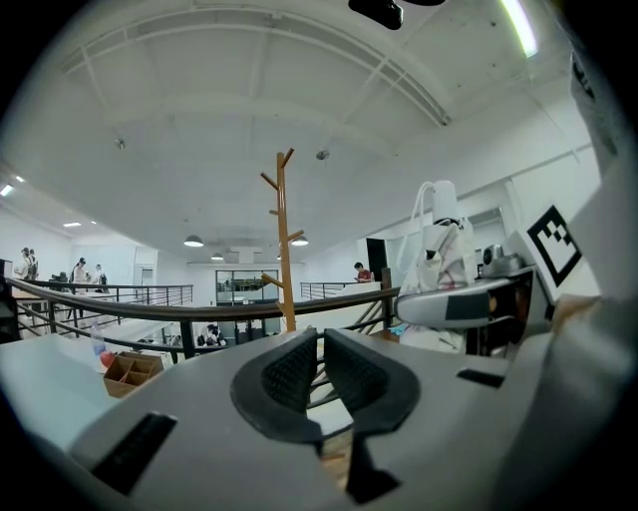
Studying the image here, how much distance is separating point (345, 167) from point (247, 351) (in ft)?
12.736

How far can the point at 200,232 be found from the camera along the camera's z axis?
15.366 feet

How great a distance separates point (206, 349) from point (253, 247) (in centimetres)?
623.0

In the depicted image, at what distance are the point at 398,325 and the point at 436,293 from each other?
4.096ft

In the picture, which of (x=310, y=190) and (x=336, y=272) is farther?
(x=336, y=272)

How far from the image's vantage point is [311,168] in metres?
3.168

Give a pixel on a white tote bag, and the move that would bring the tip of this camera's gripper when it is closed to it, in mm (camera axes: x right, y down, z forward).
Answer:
(439,249), offset (112, -60, 17)

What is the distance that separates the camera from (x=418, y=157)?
2.532 meters

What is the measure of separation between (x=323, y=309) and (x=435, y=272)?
962mm

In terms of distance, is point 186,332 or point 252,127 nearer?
point 186,332

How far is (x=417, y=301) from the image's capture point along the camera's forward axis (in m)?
0.116

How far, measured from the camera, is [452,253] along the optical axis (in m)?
0.114

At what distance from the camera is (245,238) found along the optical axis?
586.3 cm

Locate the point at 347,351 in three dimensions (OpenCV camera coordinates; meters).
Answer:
(0.017, 0.057, 0.079)

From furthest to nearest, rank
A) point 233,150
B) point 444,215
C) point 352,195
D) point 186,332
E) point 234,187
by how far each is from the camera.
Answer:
point 352,195 > point 234,187 > point 233,150 > point 186,332 > point 444,215

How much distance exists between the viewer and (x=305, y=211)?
15.788 feet

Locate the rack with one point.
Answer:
(284,241)

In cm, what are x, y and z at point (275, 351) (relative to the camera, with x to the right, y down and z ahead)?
(-2.2, 5.0, 6.9)

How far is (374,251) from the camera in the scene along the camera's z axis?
4.899 metres
